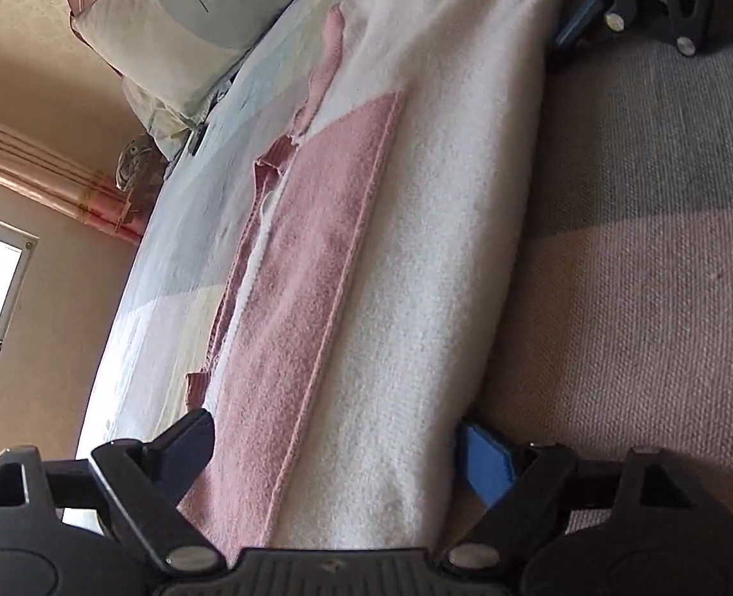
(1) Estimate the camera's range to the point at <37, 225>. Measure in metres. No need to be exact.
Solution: approximately 2.05 m
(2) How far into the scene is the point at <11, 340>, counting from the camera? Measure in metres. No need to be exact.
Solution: approximately 1.95 m
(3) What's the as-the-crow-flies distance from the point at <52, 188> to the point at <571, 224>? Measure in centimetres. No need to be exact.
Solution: approximately 247 cm
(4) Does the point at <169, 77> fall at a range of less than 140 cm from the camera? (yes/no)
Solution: yes
